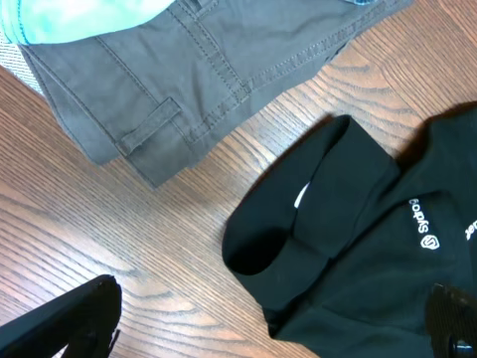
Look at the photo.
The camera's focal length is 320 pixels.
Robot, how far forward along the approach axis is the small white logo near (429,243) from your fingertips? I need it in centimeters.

Something like 18.2 cm.

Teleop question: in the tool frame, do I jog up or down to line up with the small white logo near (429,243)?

Move down.

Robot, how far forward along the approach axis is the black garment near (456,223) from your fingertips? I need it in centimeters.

Something like 20.1 cm.

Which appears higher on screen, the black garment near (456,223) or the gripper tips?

The black garment near (456,223) is higher in the photo.

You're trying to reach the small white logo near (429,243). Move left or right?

Should be right.

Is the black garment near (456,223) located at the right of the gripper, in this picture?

Yes

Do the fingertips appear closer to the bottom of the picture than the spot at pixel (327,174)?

Yes.

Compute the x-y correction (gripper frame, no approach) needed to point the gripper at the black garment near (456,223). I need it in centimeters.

You'd move 18.2 cm right and 10.9 cm down.

